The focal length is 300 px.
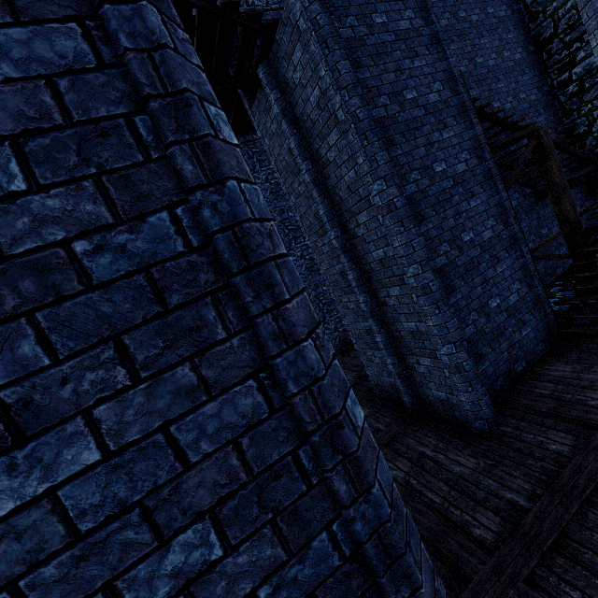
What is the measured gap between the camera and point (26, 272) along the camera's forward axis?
100cm

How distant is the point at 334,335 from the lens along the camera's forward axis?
12867 mm

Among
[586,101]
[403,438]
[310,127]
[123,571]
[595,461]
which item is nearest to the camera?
[123,571]

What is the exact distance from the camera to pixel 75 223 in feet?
3.47

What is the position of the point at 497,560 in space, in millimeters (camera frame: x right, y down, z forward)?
(2276, 2994, 3428)

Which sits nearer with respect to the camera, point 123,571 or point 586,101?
point 123,571

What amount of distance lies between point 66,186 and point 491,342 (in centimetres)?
704

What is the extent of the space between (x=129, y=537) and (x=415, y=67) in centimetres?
785

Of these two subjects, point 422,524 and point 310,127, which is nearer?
point 422,524

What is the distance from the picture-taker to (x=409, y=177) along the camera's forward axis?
5664mm

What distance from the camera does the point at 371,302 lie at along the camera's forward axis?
6336mm

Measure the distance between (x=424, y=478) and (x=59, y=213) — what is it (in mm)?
5868

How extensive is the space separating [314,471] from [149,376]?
800 millimetres

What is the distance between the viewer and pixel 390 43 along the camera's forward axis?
5.74 meters

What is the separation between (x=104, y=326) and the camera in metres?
1.07

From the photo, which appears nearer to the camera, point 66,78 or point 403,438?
point 66,78

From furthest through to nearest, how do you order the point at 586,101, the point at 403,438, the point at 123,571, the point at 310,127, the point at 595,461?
the point at 586,101
the point at 403,438
the point at 310,127
the point at 595,461
the point at 123,571

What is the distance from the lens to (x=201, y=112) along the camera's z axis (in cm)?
123

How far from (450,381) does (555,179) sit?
20.2ft

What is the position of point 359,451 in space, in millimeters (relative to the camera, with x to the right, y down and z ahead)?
(274, 695, 1359)

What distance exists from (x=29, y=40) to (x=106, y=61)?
0.23m

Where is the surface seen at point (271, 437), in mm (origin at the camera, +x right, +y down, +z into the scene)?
(-115, 580, 1249)

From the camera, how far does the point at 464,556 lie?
3.61m
